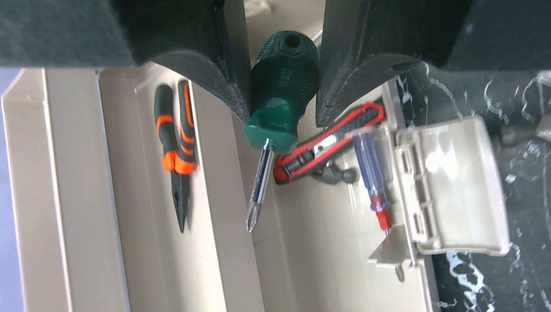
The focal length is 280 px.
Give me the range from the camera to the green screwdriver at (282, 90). 0.126 m.
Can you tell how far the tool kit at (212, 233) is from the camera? 0.228 m.
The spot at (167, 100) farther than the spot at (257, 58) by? 0.171 m.
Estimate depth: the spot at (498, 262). 0.253 m.
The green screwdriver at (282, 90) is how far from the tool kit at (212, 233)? 0.149 m.
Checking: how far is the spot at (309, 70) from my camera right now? 0.129 m.
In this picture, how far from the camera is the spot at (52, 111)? 0.254 m.
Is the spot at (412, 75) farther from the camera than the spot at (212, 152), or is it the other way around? The spot at (412, 75).
